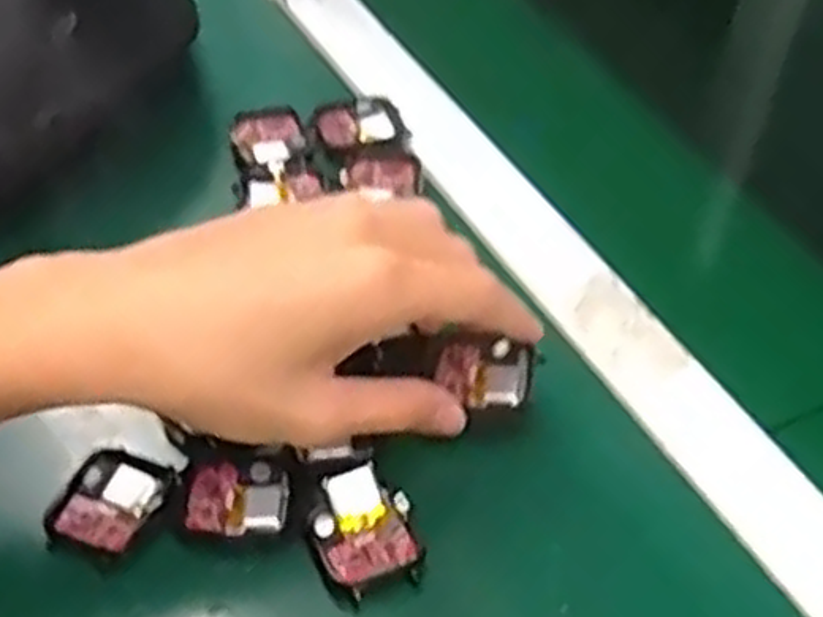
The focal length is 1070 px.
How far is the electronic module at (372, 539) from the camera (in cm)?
38.7
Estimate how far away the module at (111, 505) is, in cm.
39.6
